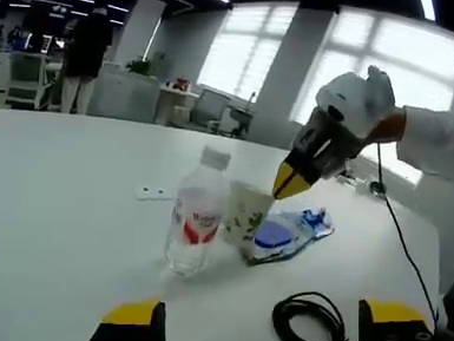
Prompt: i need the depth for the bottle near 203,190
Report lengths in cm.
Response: 26.9 cm.

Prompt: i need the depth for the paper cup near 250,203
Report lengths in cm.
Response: 32.0 cm.

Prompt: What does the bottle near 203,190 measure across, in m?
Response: 0.058 m.

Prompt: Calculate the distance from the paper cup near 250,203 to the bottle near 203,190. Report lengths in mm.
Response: 73 mm.

